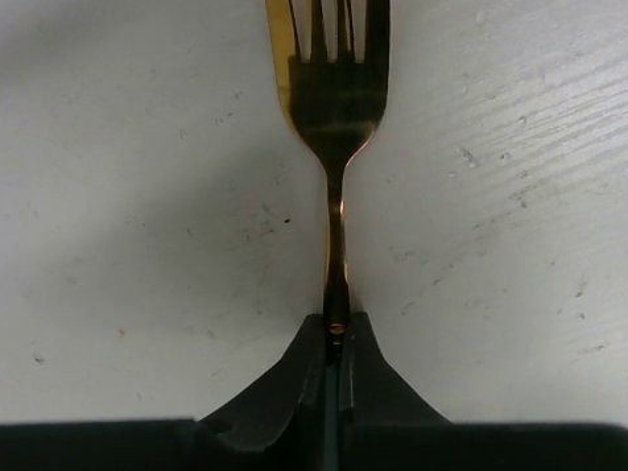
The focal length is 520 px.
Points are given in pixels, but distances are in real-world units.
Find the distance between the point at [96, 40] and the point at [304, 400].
8.7 cm
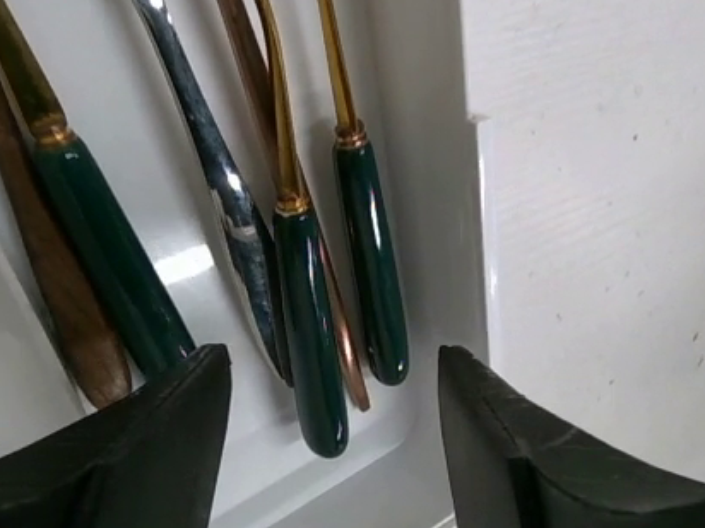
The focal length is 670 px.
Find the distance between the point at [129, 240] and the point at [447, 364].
7.5 cm
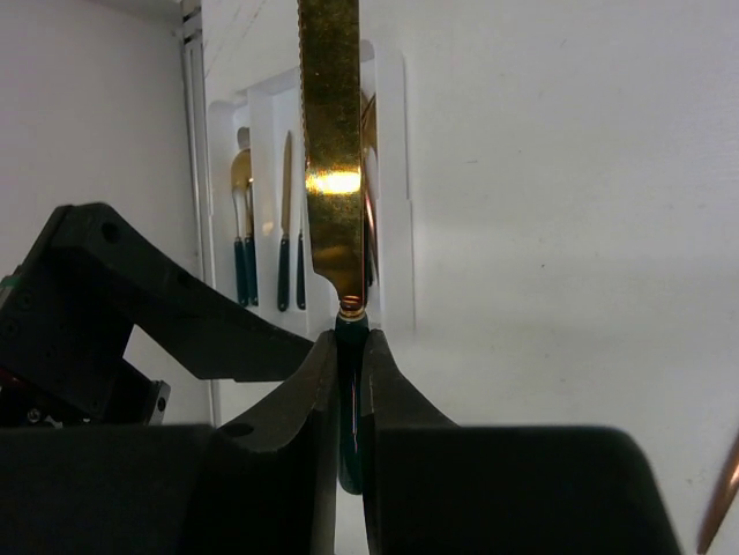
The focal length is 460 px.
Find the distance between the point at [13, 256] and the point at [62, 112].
20.5 cm
